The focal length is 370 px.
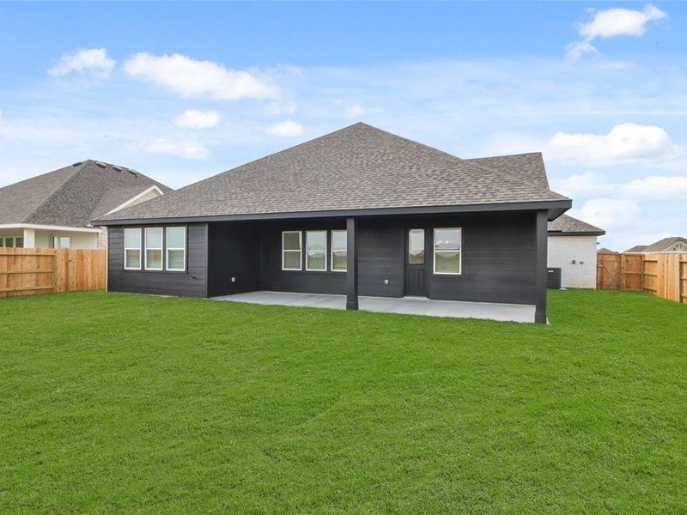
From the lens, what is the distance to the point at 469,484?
2756 mm

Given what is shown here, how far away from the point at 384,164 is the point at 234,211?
5.15 metres

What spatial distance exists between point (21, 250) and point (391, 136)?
13.9 meters

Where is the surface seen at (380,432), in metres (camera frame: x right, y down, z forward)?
(0.35, 1.66, 3.52)

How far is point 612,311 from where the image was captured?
1023 cm

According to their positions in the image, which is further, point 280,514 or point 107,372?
point 107,372

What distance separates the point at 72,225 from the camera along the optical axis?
19539 millimetres

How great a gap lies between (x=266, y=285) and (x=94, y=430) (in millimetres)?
10535

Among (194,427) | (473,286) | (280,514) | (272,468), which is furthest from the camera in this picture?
(473,286)

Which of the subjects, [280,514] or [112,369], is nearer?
[280,514]

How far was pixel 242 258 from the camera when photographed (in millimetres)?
13470

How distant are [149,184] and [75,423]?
26691mm

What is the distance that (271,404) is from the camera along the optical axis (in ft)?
13.4

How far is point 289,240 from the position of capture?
540 inches

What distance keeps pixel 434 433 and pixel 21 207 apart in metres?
24.9

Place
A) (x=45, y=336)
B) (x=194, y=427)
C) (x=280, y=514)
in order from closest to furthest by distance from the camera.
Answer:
(x=280, y=514)
(x=194, y=427)
(x=45, y=336)

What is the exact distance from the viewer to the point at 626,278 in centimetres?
1688

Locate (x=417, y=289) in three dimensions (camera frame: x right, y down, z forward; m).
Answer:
(2.44, 1.06, 12.17)

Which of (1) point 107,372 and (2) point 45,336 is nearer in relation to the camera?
(1) point 107,372

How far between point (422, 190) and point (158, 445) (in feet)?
27.8

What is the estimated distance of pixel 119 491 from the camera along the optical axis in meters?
2.67

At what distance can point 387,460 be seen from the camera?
3.05 m

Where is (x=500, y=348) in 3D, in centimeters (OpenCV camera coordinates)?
(262, 153, 619)
